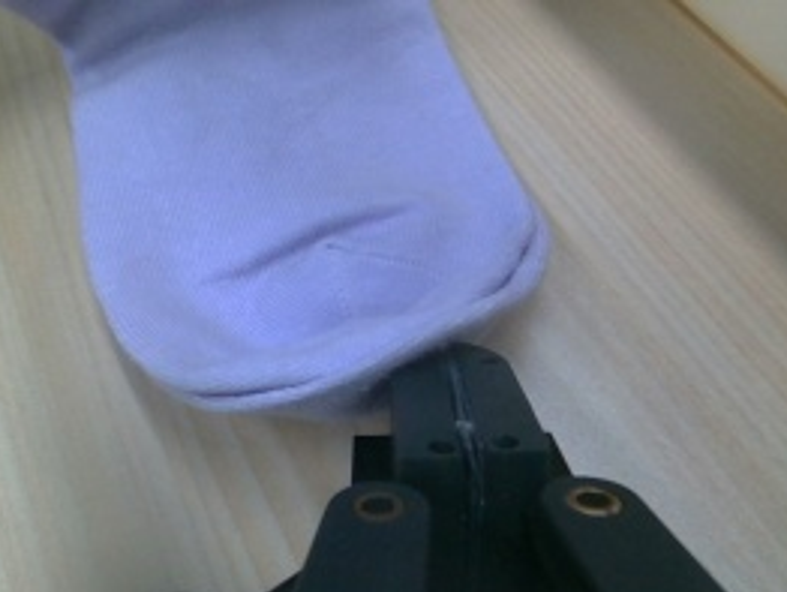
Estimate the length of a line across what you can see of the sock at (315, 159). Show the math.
True size ~ 8.0 cm
Opposite edges: (84, 237), (474, 106)
Size in the image = sqrt((474 - 84)**2 + (237 - 106)**2) = 411 px
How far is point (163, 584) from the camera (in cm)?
10.8
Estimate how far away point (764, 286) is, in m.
0.122
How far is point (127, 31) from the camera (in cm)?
14.3
